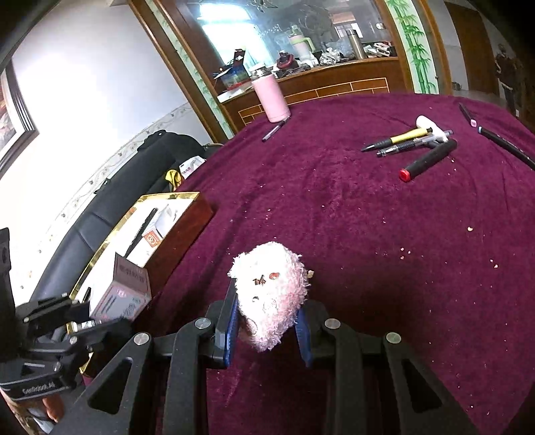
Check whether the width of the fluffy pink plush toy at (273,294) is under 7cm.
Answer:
Yep.
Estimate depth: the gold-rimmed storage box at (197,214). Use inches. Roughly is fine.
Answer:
11in.
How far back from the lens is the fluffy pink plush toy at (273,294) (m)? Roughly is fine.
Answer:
0.09m.
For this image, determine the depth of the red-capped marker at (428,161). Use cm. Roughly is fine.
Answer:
18cm.
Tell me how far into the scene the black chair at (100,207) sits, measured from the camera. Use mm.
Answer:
906mm.
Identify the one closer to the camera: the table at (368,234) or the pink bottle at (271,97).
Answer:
The table.
